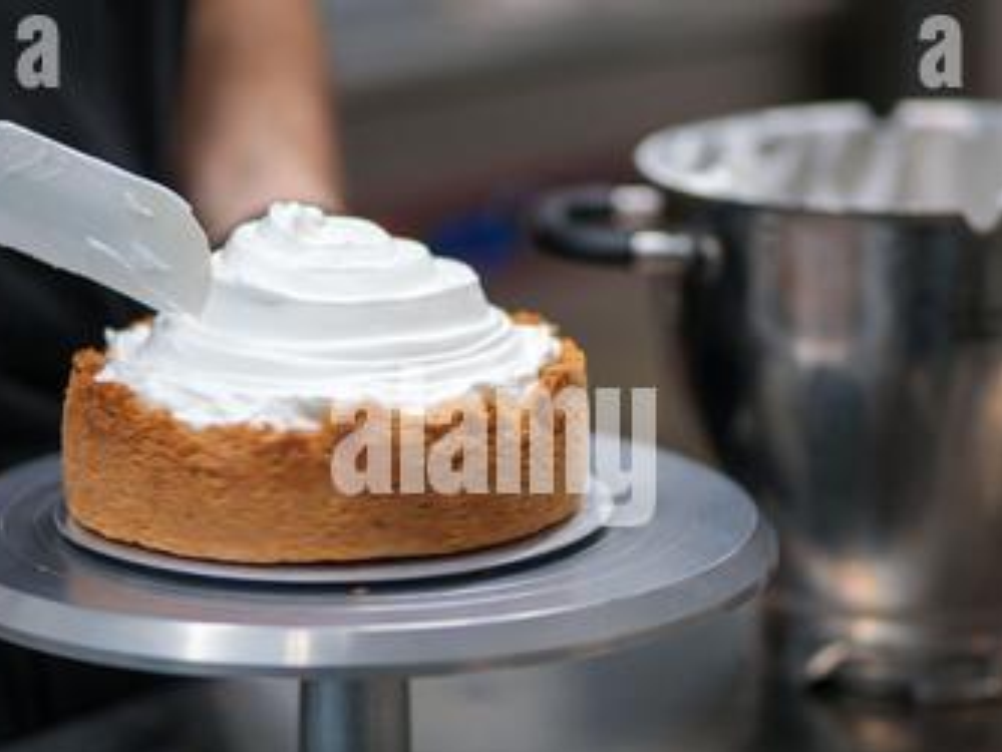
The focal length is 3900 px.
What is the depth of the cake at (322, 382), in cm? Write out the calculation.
Edges: (65, 388), (586, 391)
Actual size ~ 18.4 cm
Size in the image = sqrt((586 - 65)**2 + (391 - 388)**2) = 521 px
Depth = focal length * actual size / size in the image = 3900 * 18.4 / 521 = 137.7 cm
